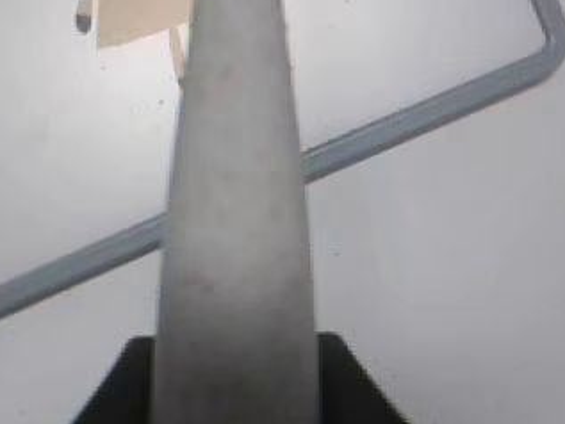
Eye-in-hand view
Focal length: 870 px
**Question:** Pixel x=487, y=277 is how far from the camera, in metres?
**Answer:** 0.284

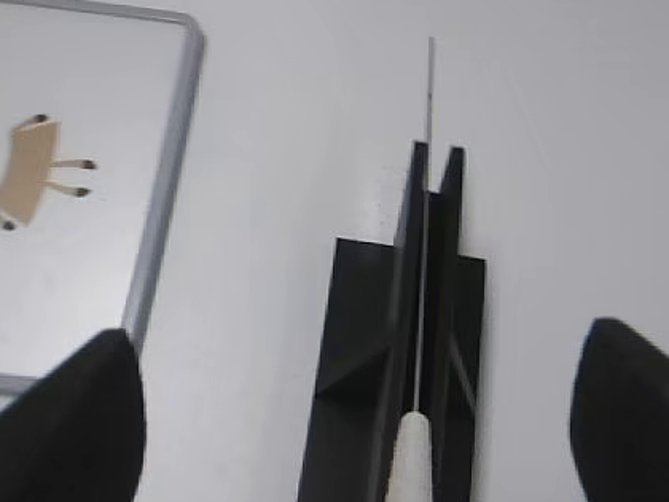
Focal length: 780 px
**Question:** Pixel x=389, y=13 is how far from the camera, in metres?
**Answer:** 0.452

